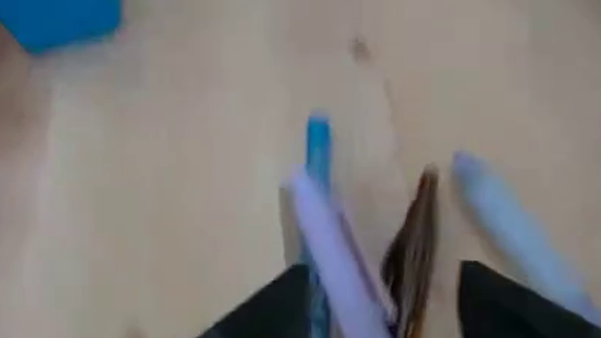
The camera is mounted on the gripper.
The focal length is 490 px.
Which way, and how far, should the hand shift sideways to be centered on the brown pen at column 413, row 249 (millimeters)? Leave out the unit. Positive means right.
13
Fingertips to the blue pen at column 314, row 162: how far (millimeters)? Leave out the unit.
73
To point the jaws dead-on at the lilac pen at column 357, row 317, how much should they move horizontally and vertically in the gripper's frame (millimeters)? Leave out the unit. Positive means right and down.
[-5, 23]
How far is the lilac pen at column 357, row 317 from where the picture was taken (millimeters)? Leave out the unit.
136
